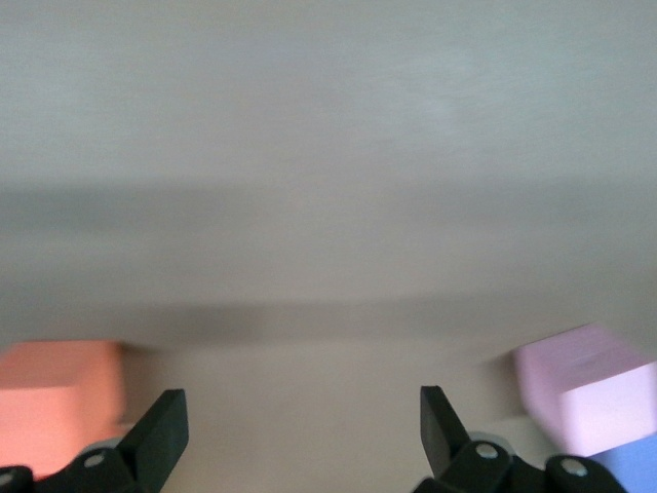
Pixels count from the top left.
I need to know which of the orange block at (63, 400) and the blue block at (630, 461) is closer to the gripper fingertips.
Answer: The orange block
